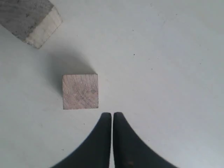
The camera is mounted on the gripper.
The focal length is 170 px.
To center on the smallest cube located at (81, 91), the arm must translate left.
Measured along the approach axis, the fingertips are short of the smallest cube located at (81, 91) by 68mm.
